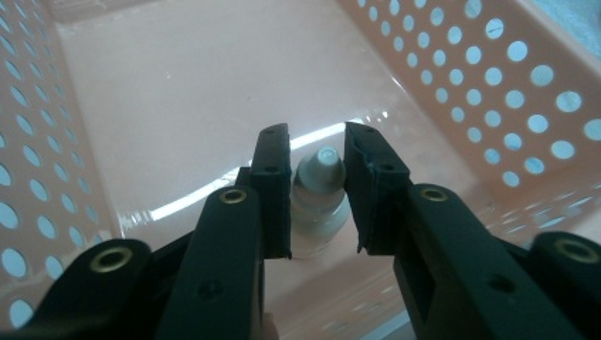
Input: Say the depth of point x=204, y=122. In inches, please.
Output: 7 inches
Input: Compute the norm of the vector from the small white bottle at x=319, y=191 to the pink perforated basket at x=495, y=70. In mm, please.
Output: 112 millimeters
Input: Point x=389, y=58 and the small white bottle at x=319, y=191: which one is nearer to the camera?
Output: the small white bottle at x=319, y=191
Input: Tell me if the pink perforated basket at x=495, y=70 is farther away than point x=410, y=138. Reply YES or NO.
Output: NO
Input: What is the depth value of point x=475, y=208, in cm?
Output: 18 centimeters
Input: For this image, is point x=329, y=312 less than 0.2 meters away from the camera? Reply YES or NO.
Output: YES
